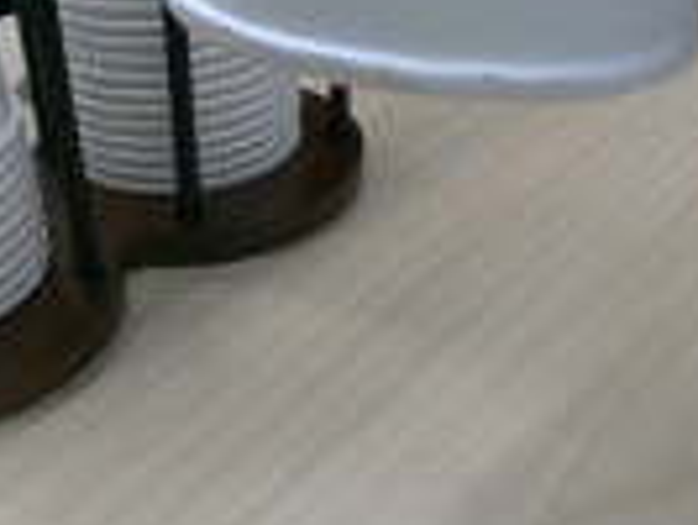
Q1. how far away is pixel (600, 464) from the camera in this shot
A. 0.256 meters B. 0.364 meters C. 0.127 meters D. 0.180 meters
A1. A

Q2. 0.22 meters — is pixel (217, 217) closer than that to the camera?
A. No B. Yes
A2. A

Q3. How far back from the lens is pixel (207, 13)?
A. 0.071 meters B. 0.153 meters
A3. B

